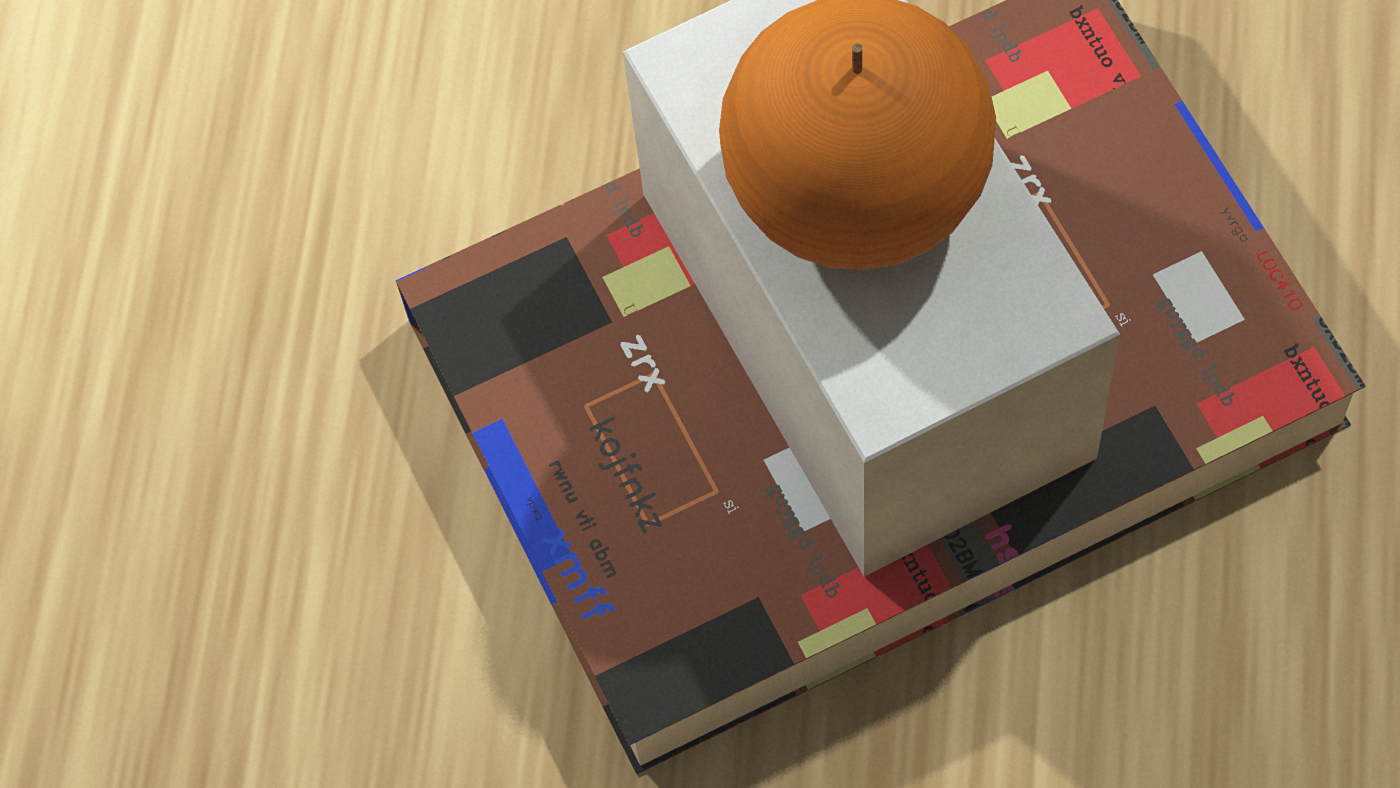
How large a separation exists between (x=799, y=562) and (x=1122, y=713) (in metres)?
0.100

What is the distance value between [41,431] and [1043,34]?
0.318 m

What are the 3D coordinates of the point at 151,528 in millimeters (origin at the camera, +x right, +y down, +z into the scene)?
(-159, 39, 880)

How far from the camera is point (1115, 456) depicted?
843mm

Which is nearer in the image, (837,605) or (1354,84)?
(837,605)

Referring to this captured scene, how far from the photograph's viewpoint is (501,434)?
0.855 m

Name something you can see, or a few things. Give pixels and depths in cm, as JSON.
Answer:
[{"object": "box", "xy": [882, 352], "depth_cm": 76.7}]

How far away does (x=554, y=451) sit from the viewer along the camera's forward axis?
33.55 inches

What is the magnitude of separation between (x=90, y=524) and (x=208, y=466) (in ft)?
0.124

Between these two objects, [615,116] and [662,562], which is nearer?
[662,562]

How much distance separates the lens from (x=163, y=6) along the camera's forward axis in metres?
0.950

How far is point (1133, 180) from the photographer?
2.877ft

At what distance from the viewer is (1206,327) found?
857mm

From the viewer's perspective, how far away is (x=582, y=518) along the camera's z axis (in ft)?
2.768

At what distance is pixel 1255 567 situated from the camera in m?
0.859

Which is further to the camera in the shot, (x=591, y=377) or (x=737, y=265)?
(x=591, y=377)

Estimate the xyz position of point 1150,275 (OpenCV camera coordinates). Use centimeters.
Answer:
(12.8, -3.4, 86.5)

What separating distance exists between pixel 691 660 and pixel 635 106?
151mm
